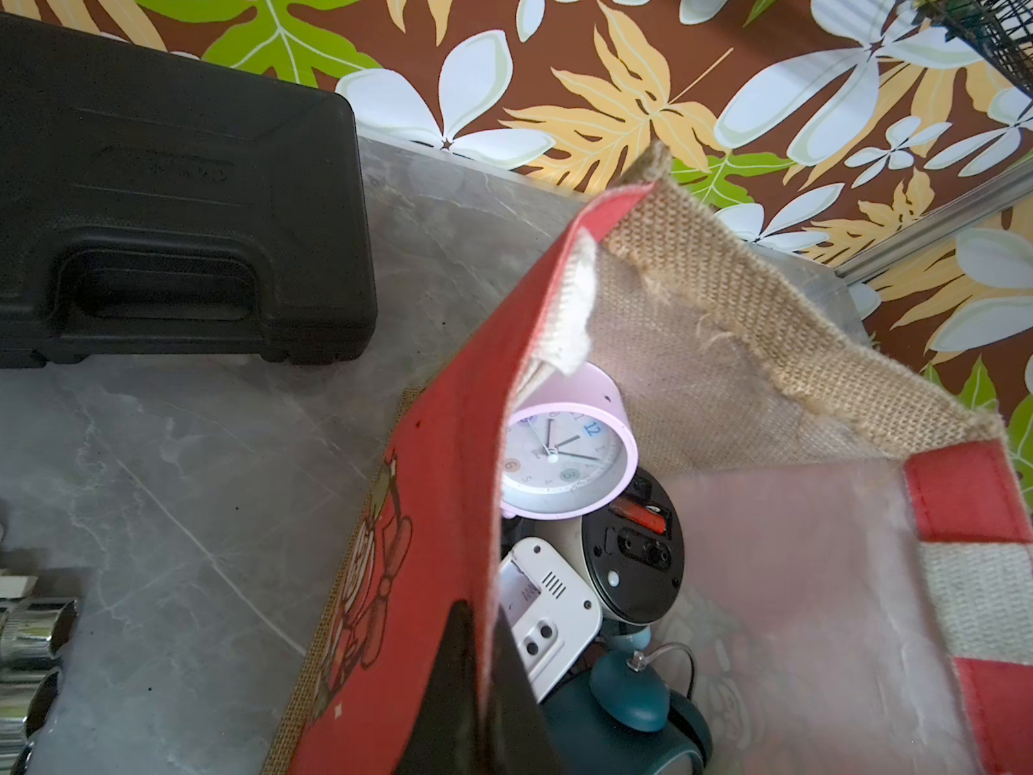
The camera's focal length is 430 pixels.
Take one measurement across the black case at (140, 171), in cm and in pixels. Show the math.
True span ≈ 18.7 cm
Opposite edges: (95, 353), (170, 54)
Span in the image = √((170 − 95)² + (353 − 54)²) = 308 px
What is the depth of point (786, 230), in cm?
64.8
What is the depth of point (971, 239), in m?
0.62
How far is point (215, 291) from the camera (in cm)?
27.0
